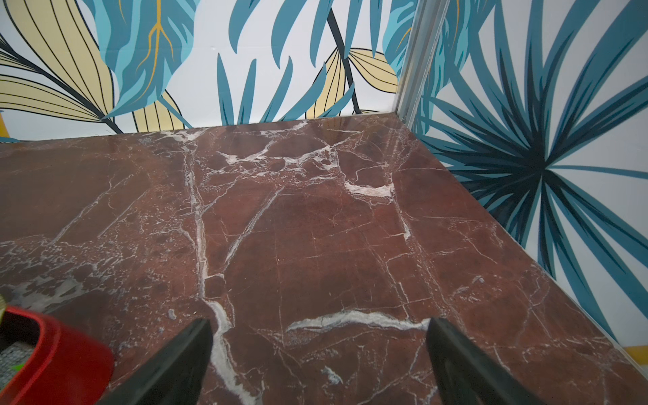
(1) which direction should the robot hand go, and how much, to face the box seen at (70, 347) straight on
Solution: 14.3 centimeters to the left, then 4.1 centimeters down
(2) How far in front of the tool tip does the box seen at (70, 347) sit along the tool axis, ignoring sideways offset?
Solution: about 1.7 centimeters
